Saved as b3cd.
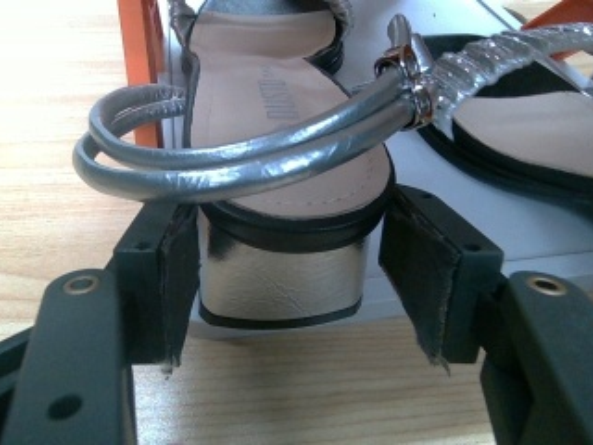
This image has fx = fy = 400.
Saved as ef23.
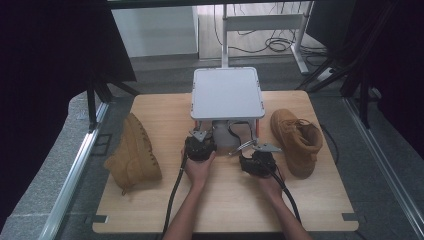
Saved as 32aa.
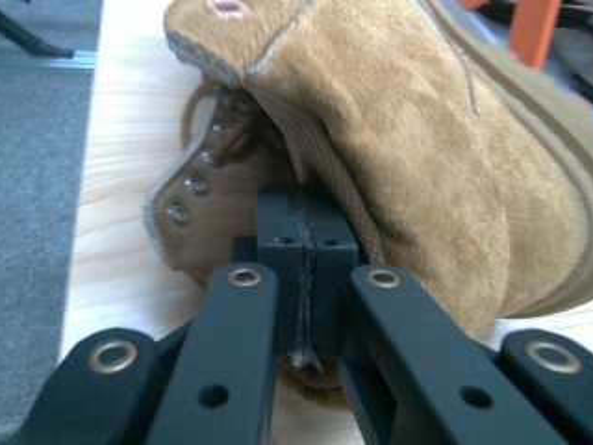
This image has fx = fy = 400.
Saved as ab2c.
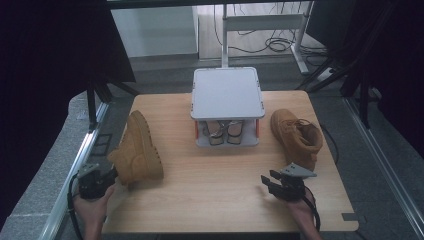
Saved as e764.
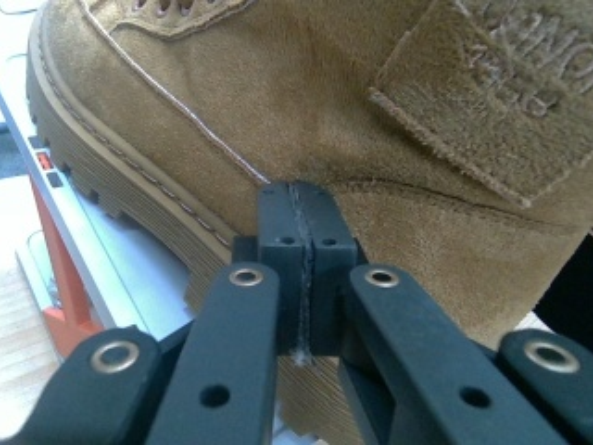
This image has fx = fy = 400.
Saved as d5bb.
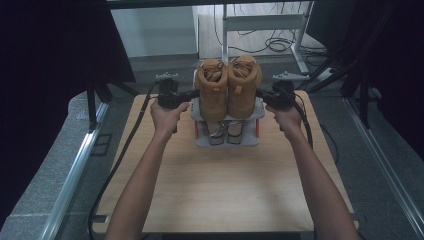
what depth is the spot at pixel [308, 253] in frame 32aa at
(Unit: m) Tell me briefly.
Close to 0.086 m.
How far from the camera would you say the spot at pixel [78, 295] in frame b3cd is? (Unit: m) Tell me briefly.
Roughly 0.067 m.
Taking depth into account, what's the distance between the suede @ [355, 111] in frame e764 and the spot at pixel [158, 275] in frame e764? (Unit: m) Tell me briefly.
Straight line: 0.095 m.
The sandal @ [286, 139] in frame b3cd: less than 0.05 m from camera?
no
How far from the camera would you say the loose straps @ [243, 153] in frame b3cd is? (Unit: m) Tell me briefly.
Estimated at 0.081 m.
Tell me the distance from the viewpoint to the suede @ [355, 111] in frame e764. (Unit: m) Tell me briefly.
Maybe 0.122 m.
